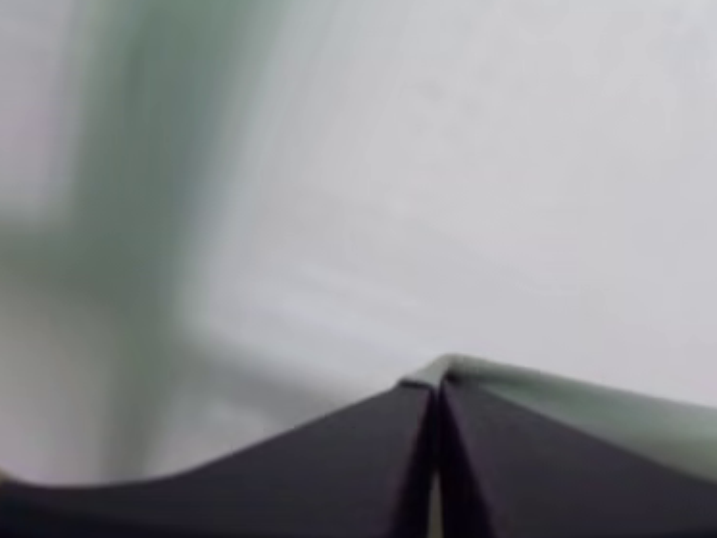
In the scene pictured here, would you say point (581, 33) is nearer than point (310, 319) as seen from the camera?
Yes

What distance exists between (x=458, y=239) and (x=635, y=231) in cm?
11.4

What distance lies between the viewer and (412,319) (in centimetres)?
45.0

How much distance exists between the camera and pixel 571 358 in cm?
45.7

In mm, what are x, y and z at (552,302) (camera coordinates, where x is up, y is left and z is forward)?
(-23, -129, 431)

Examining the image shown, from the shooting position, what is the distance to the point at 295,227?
416 millimetres

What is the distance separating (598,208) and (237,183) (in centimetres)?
22.3

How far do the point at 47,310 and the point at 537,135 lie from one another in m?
0.38

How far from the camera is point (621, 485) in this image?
0.05 meters

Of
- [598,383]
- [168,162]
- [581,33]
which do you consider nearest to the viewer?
[581,33]

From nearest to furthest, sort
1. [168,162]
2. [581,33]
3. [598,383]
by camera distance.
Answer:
[581,33] → [168,162] → [598,383]

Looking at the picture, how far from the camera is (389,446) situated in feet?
0.23

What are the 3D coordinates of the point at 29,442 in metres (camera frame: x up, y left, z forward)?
(-0.169, 0.318, 0.568)

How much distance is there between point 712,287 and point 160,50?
1.269 ft

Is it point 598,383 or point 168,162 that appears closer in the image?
point 168,162

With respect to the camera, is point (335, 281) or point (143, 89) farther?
point (335, 281)

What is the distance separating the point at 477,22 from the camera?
33.2 cm

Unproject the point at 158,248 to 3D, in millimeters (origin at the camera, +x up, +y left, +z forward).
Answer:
(12, 134, 432)

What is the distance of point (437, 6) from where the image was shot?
1.081 ft

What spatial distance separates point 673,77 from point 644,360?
0.706 ft

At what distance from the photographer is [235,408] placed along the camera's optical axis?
0.52 m

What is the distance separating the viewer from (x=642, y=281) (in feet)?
1.36

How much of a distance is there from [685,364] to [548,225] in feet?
0.55
